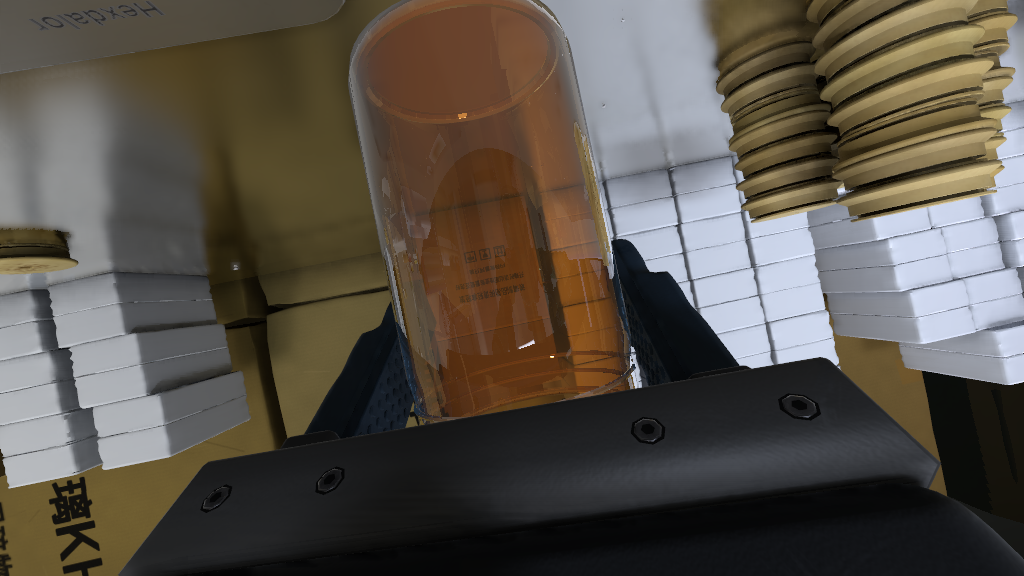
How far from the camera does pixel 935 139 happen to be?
0.672 ft

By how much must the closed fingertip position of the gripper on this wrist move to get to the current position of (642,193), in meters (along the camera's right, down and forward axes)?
(0.197, -0.142, 0.435)

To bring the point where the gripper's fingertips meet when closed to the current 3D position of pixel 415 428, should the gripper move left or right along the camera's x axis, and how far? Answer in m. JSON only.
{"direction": "left", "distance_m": 0.018}

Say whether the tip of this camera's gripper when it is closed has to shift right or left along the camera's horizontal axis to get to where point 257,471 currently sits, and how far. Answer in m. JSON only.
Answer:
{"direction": "left", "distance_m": 0.046}

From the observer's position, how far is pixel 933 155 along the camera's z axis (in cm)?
20.9

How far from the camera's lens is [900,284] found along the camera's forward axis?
62.2 centimetres

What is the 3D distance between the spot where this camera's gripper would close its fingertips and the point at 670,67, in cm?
24.0

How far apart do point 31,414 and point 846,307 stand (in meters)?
1.316

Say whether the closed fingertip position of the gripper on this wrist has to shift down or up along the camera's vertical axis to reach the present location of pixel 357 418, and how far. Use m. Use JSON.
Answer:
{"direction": "down", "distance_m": 0.033}

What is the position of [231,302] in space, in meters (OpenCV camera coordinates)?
(-0.577, 0.030, 0.798)

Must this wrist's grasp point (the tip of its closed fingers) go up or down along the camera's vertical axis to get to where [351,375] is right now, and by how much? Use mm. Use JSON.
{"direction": "down", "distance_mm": 26}

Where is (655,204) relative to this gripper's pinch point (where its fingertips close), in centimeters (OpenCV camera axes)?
(21.6, -12.5, 43.5)

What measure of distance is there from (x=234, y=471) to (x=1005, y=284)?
101.5 cm

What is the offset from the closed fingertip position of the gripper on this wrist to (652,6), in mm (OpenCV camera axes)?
(77, -155, 62)

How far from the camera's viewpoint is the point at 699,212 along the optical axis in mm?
591

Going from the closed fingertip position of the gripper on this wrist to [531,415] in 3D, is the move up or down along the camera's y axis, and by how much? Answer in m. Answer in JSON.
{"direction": "down", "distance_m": 0.022}

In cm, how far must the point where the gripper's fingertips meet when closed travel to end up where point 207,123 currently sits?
22.9

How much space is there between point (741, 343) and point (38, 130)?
0.739 m

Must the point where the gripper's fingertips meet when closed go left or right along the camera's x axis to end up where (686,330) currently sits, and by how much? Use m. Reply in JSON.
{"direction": "right", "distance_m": 0.040}

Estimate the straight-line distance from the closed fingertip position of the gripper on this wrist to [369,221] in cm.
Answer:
45.1
